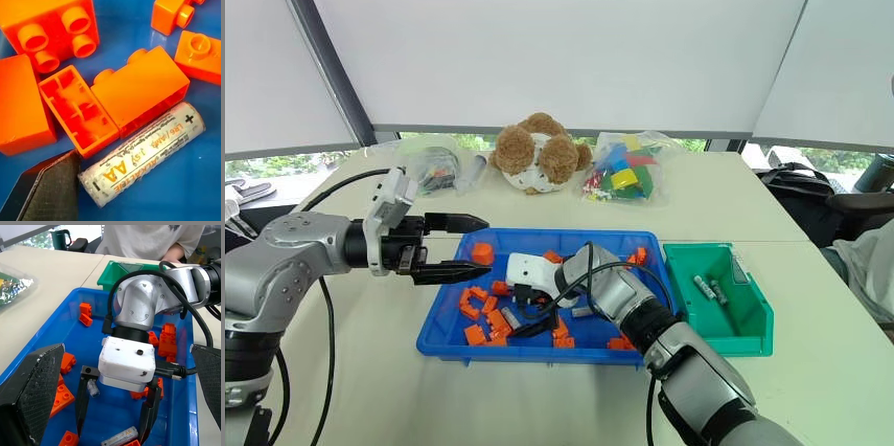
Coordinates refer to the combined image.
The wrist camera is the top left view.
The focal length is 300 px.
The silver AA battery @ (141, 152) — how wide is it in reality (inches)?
0.5 inches
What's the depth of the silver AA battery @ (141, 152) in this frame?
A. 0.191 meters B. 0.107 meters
B
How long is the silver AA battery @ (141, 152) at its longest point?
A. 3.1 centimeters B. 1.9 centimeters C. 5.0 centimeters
C
